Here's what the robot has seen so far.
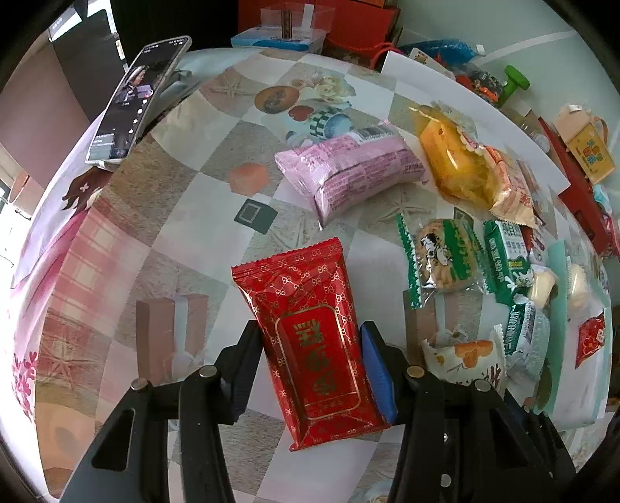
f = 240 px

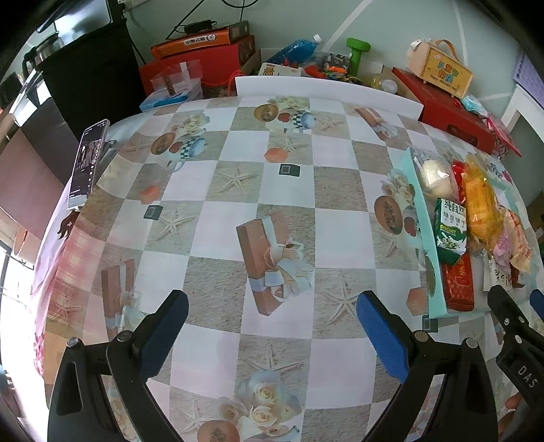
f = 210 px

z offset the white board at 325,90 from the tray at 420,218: 0.125 m.
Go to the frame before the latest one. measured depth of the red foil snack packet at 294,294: 0.119 m.
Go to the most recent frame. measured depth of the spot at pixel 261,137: 0.275 m.
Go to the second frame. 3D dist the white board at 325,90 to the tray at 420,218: 0.296 m.
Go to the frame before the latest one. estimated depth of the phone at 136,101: 0.140 m.
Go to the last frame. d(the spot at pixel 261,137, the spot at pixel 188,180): 0.119 m.
